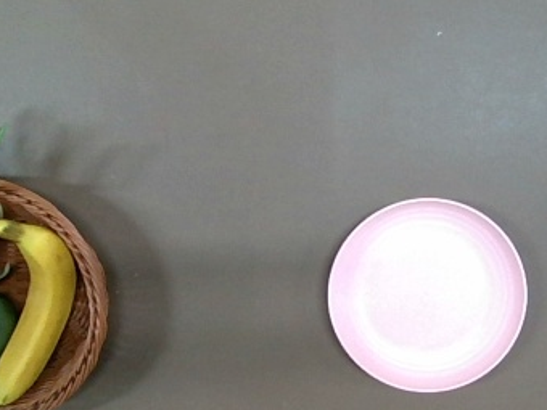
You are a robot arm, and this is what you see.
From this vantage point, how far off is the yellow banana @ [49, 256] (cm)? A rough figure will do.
59 cm.
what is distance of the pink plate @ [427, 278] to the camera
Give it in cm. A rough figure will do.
63 cm.
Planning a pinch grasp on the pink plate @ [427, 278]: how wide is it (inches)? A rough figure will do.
8 in.
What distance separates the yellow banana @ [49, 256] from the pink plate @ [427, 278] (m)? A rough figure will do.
0.37 m.
